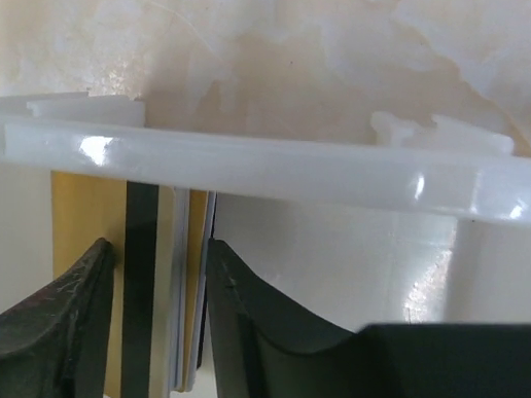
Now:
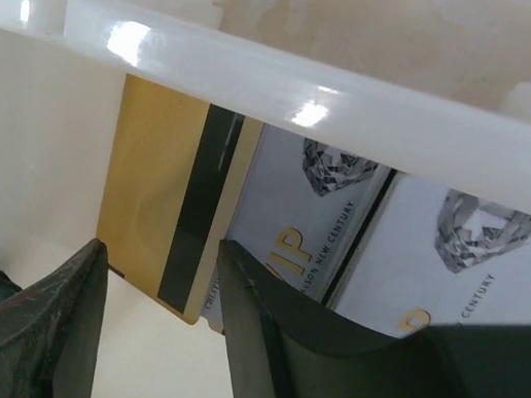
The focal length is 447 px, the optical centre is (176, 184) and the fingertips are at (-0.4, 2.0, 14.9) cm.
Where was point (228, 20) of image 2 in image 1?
[170, 109]
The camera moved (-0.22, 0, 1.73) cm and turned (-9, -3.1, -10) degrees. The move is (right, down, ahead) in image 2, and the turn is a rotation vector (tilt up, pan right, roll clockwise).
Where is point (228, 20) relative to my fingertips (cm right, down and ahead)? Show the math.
In image 1: (170, 109)
Lens distortion: small
Corrected for the turn = (170, 109) rotated by (9, 3.1, 10) degrees = (214, 37)
Parallax in y = 37 - 20 = 17 px
Pixels from centre = 37 - 184 = -147 px
Depth = (focal length * move down - pixels from centre * move ahead) / parallax = (447 * 0 - (-147) * 1.73) / 17 = (0 - (-254.31)) / 17 = 254.31 / 17 = 15.0 cm
Right of the camera = (x - centre x) * depth / focal length = (228 - 176) * 15.0 / 447 = 1.7 cm
Down from the camera = (y - centre y) * depth / focal length = (20 - 184) * 15.0 / 447 = -5.5 cm
Offset = (right, down, depth) - fingertips = (1.7, -5.5, 15.0) - (-0.4, 2.0, 14.9) = (2.1, -7.5, 0.1) cm
Between the fingers? no
